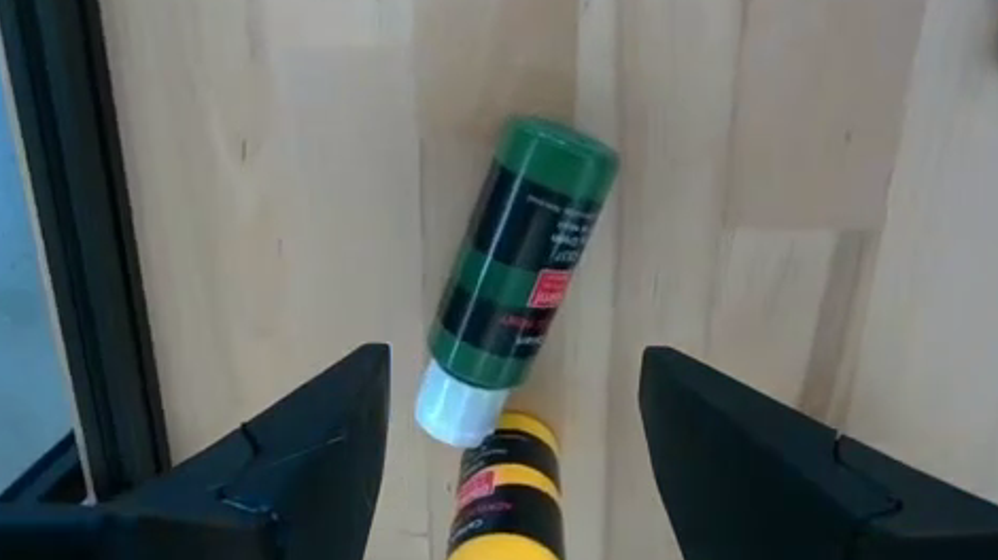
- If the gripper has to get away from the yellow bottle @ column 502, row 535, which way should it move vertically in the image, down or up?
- up
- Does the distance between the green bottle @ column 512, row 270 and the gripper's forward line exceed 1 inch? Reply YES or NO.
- NO
